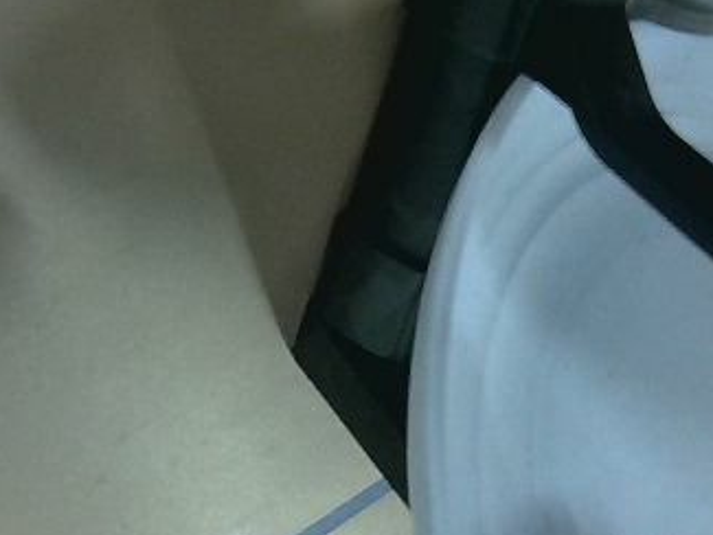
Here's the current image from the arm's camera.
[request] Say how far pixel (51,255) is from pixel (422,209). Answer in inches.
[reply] I get 2.6 in.
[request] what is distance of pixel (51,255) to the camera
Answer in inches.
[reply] The camera is 6.5 in from pixel (51,255).
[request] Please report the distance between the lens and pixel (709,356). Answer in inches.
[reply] Estimated at 8.1 in.
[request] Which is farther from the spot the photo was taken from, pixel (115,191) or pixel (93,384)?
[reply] Farther: pixel (93,384)
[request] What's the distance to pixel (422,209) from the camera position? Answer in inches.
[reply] It's 7.4 in away.
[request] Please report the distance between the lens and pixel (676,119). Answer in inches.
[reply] About 8.3 in.
